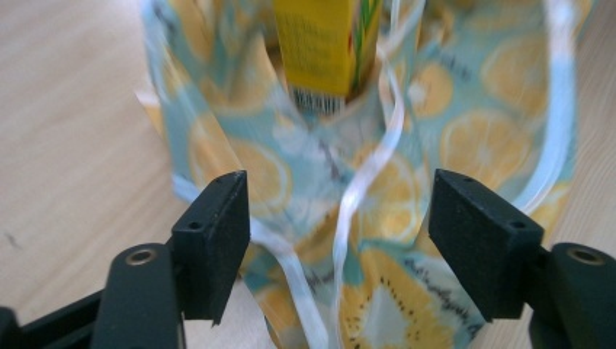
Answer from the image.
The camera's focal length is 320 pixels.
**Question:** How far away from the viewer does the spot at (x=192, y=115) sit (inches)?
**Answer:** Depth: 5.6 inches.

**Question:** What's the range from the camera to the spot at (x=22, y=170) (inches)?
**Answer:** About 8.3 inches.

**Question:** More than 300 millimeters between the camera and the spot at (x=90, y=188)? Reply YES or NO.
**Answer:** NO

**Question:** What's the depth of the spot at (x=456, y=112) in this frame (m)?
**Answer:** It's about 0.192 meters away.

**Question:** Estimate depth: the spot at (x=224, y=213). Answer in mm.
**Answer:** About 78 millimeters from the camera.

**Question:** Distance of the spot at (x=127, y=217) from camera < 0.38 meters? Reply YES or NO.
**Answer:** YES

